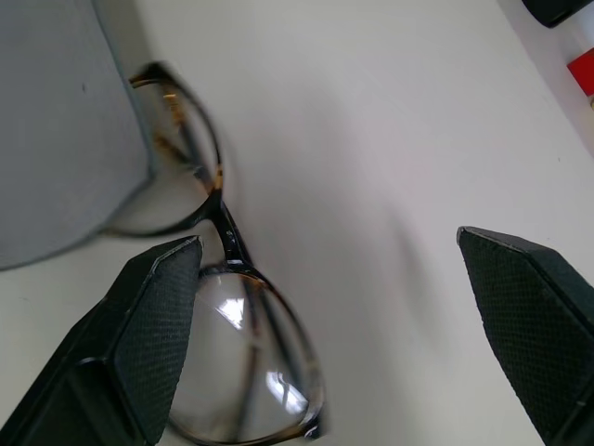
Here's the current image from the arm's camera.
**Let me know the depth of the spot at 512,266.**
approximately 76 mm

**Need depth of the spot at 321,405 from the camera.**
approximately 124 mm

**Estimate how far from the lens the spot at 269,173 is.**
approximately 148 mm

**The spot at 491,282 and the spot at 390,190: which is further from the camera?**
the spot at 390,190

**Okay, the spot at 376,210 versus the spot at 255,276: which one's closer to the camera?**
the spot at 255,276

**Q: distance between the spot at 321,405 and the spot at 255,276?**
approximately 49 mm

